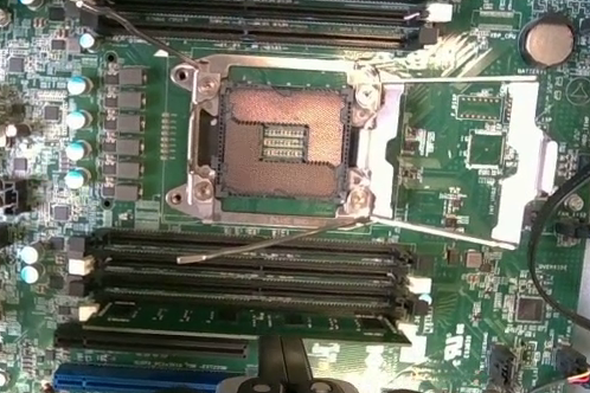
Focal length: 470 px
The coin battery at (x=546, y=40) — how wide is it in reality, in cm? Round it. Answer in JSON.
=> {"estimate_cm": 2}
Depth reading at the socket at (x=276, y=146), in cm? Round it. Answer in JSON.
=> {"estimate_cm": 21}
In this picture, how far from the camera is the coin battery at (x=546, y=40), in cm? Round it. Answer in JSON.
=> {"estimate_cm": 20}
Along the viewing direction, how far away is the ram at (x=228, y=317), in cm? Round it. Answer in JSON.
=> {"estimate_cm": 21}
